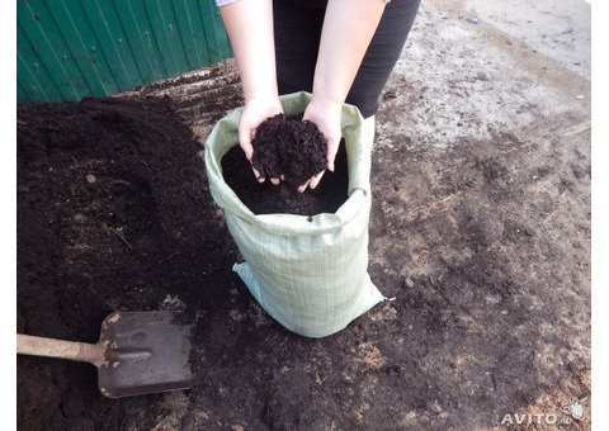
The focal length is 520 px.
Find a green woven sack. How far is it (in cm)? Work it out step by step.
Pixel: (302, 245)
Opposite edges: (282, 98), (327, 334)
Apparent size = √((327 - 282)² + (334 - 98)²) = 240 px
Actual size ≈ 57.2 cm
Distance from the camera = focal length · actual size / apparent size = 520 · 57.2 / 240 = 123.9 cm
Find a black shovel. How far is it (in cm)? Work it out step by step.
Pixel: (128, 353)
Opposite edges: (17, 349), (190, 354)
Apparent size = √((190 - 17)² + (354 - 349)²) = 173 px
Actual size ≈ 47.0 cm
Distance from the camera = focal length · actual size / apparent size = 520 · 47.0 / 173 = 141.3 cm
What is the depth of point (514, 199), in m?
1.84
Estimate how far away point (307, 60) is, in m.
1.46
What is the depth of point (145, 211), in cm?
171.3
